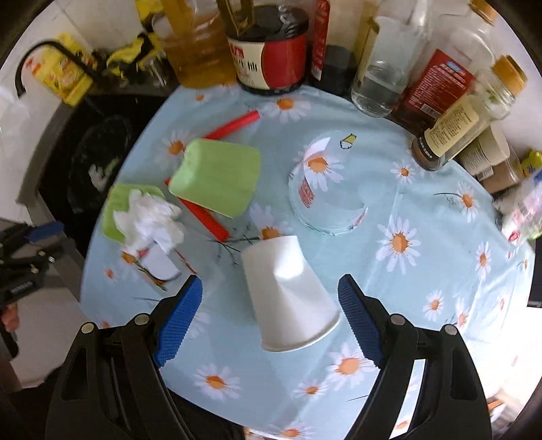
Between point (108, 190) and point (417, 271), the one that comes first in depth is point (417, 271).
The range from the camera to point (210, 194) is 0.214 metres.
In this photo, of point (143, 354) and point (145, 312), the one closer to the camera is point (143, 354).
